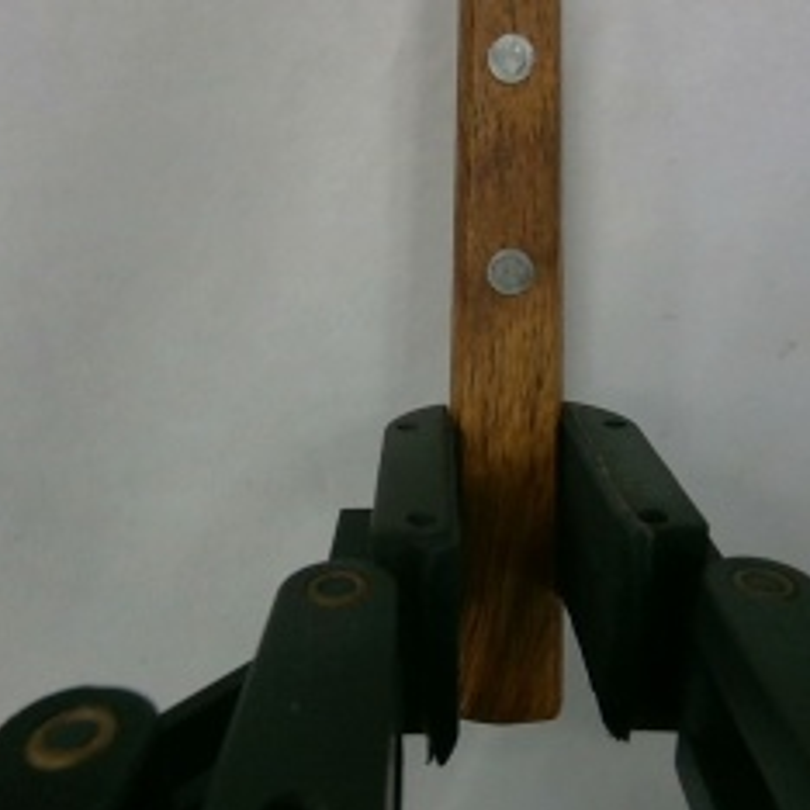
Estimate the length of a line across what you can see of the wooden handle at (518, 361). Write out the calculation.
Physical size ≈ 1.2 cm
Edges: (455, 361), (559, 361)
Size in pixels = 559 − 455 = 104 px
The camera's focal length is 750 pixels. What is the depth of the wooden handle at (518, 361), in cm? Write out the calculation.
Distance = focal length × physical size ÷ size in pixels = 750 × 1.2 ÷ 104 = 8.7 cm
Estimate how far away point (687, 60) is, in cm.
11.0
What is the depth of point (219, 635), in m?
0.118
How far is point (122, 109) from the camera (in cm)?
11.3
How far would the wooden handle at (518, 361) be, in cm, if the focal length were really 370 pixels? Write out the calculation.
Distance = focal length × physical size ÷ size in pixels = 370 × 1.2 ÷ 104 = 4.3 cm
